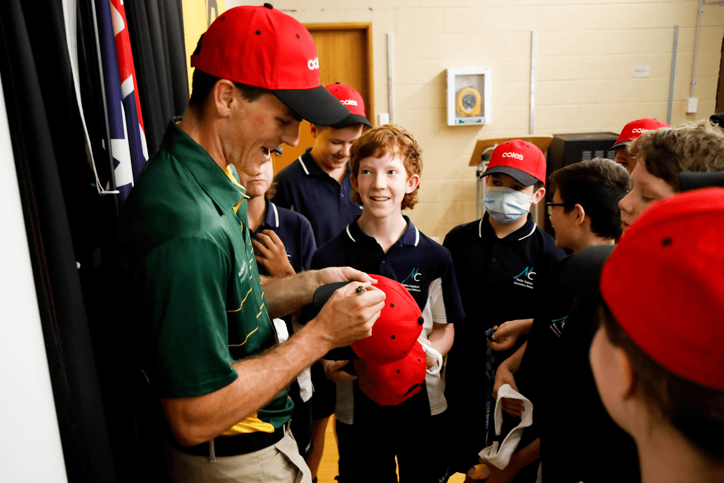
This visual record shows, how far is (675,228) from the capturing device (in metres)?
0.48

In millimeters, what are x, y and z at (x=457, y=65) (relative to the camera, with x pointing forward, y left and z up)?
(4932, -992, 1820)

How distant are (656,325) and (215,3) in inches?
152

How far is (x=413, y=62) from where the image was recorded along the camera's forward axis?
4.91 meters

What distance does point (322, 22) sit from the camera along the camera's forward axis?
4807 millimetres

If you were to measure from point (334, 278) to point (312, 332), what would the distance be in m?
0.35

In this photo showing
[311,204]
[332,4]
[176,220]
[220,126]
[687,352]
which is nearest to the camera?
[687,352]

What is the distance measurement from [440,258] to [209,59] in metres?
1.04

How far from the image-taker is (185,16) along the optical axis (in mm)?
2641

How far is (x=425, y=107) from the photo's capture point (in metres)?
5.01

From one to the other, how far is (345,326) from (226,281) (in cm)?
30

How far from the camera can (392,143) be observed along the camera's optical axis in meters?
1.76

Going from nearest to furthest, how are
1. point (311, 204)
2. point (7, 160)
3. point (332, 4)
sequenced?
point (7, 160)
point (311, 204)
point (332, 4)

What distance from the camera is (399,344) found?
4.33ft

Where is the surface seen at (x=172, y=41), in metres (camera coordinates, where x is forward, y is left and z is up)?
(1.85, 0.73, 0.77)

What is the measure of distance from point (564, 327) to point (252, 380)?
677mm

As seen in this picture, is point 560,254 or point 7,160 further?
point 560,254

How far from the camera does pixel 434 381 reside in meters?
1.71

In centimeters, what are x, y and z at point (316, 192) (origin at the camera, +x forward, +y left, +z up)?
(243, 23, 25)

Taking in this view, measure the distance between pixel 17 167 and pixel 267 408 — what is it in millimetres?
712

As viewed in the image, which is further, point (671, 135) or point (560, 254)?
point (560, 254)

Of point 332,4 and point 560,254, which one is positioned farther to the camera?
point 332,4

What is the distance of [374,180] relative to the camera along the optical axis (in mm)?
1747
